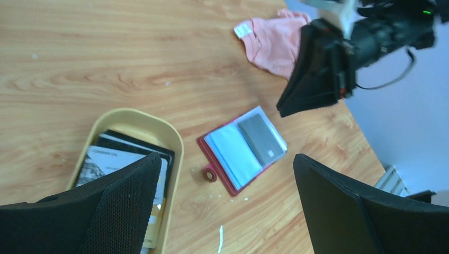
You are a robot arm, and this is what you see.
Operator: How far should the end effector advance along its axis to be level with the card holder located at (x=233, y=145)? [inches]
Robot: Looks like 5.3 in.
